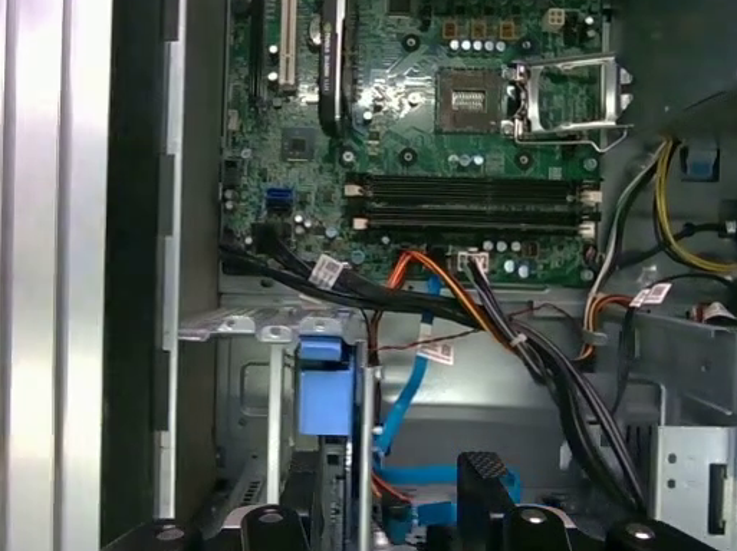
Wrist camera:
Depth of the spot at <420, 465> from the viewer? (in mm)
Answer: The camera is 395 millimeters from the spot at <420, 465>.
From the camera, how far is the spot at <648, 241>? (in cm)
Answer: 38.1 centimeters, roughly.
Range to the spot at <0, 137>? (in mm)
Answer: That's 385 millimeters.
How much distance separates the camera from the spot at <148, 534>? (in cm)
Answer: Its depth is about 10.5 centimeters.
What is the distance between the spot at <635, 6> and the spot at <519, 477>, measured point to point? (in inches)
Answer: About 12.2 inches.
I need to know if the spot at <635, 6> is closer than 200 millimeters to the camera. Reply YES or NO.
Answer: NO
